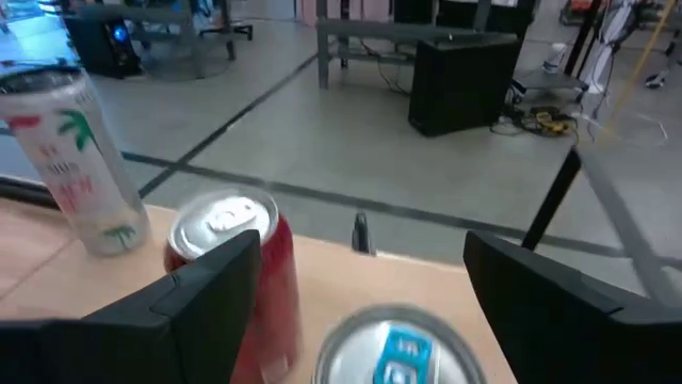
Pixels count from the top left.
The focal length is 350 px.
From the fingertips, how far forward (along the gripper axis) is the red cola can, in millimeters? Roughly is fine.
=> 69
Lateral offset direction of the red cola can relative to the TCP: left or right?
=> left
